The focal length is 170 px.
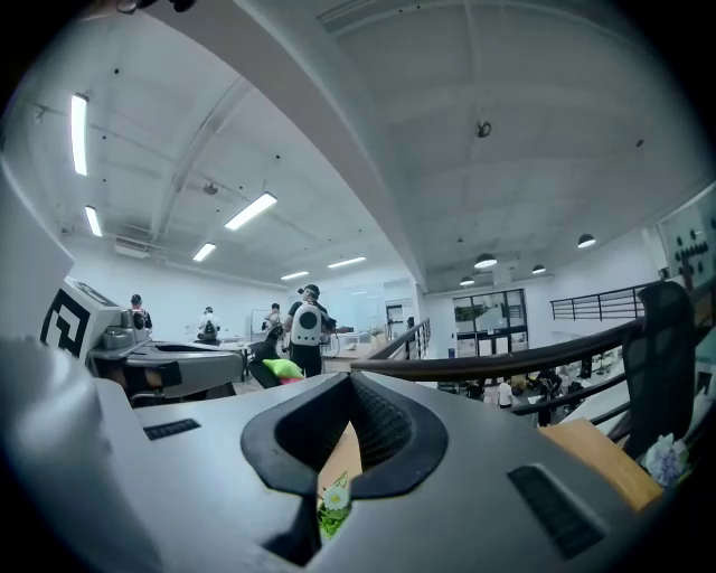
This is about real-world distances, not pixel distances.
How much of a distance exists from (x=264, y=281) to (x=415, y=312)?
5457 mm

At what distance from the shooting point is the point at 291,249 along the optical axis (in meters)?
5.293

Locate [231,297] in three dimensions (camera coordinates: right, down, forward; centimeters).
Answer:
(-409.3, 27.9, 492.2)

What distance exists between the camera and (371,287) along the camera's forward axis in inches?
213.74

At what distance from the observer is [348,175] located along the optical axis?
1063mm

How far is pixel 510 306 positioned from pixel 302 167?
25.988ft

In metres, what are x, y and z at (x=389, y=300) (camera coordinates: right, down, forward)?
(1.189, 0.394, 5.558)

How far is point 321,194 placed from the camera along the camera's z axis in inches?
123.42

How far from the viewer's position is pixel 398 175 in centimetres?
254.0

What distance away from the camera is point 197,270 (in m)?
3.987

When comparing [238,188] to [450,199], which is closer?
[238,188]

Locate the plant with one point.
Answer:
(332,504)

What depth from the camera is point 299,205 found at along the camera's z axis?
337.8cm

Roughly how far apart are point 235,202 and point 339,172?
3183 millimetres

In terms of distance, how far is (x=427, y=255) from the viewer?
5.517 m

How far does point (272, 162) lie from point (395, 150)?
1945 millimetres

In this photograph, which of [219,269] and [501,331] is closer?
[219,269]

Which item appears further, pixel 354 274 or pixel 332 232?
pixel 354 274
